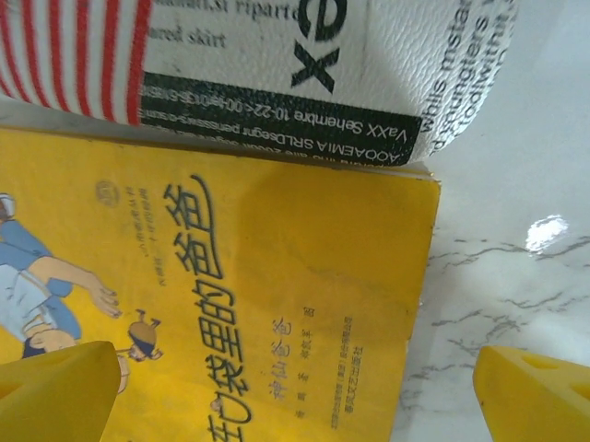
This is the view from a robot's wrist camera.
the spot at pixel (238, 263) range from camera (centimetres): 11.6
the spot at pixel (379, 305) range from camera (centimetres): 10.8
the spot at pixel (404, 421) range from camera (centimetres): 13.0
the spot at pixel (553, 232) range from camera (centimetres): 10.3
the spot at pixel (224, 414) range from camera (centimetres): 13.8
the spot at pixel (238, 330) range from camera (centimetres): 12.5
